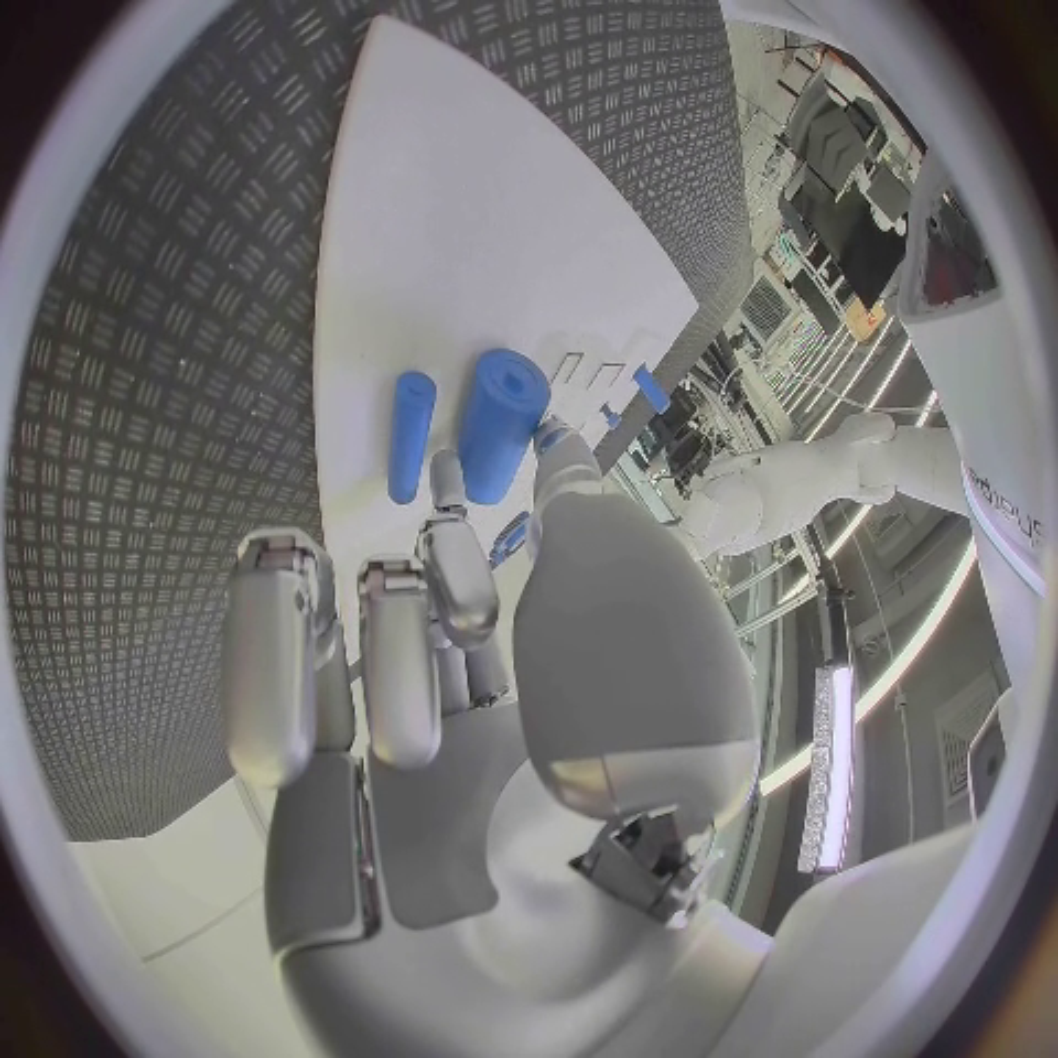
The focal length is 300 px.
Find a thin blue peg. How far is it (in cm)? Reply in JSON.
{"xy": [413, 433], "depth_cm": 9.9}
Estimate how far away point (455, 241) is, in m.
0.072
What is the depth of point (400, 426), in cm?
9.7
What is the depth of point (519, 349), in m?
0.132
